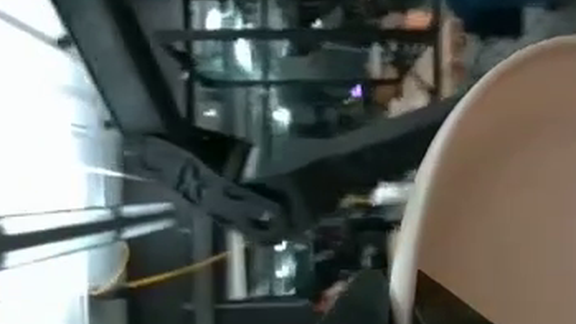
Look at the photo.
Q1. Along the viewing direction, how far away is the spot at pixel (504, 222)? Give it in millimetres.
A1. 137 mm

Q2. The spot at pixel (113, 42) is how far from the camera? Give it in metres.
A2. 0.361 m

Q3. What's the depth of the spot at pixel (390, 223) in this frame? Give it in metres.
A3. 3.501 m

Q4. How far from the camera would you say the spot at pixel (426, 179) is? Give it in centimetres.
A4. 10.9 cm

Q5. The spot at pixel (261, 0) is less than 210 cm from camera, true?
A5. nope

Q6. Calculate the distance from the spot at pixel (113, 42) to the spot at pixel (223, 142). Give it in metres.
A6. 0.105 m

